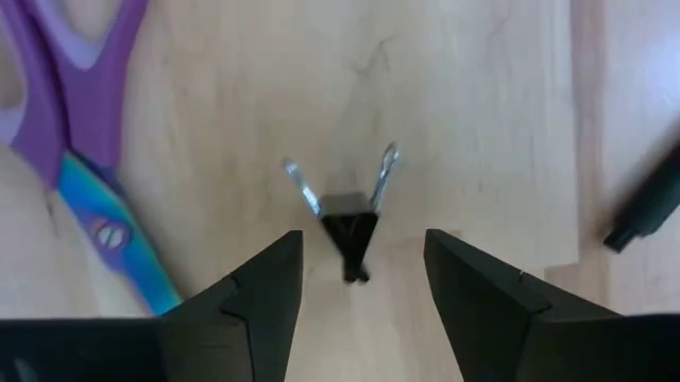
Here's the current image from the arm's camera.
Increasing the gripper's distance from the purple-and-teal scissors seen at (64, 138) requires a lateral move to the right.
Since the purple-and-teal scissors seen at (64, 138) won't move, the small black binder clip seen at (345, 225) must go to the left in the image to meet it.
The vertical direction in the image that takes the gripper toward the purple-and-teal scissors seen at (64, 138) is up.
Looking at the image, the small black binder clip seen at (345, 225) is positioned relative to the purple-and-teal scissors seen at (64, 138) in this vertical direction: down.
